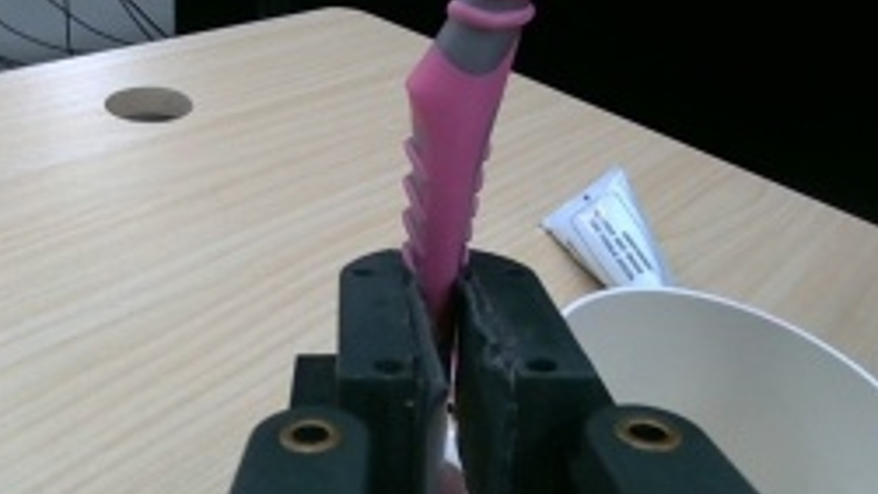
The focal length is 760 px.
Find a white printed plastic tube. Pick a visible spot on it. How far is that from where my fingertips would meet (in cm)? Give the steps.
Where the fingertips would meet: at (435, 310), depth ≈ 11.4 cm
White printed plastic tube: at (599, 225), depth ≈ 34.5 cm
Forward = object depth − fingertip depth = 34.5 − 11.4 = 23.1 cm
Right of the fingertips ≈ 9.4 cm
Down from the fingertips ≈ -2.3 cm
Straight-line distance = √(forward² + right² + down²) = √(23.1² + 9.4² + (-2.3)²) = 25.0 cm
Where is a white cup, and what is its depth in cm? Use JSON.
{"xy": [806, 422], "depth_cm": 16.7}
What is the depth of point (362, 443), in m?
0.070
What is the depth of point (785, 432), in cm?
17.1
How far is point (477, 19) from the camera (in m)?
0.083
